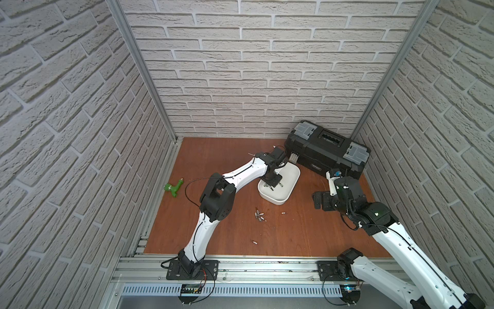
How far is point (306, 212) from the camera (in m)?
0.913
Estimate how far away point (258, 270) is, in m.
0.766
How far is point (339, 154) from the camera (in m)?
0.918
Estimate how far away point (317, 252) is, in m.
0.802
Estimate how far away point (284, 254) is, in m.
0.799
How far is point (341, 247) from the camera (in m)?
0.818
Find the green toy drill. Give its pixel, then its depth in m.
(173, 189), 0.973 m
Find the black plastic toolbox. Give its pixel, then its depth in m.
(349, 158), 0.901 m
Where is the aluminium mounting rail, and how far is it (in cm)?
(231, 270), 76.6 cm
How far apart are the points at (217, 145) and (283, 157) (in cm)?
54.3
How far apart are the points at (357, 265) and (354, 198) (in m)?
0.266
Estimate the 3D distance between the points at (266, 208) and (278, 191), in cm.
11.8
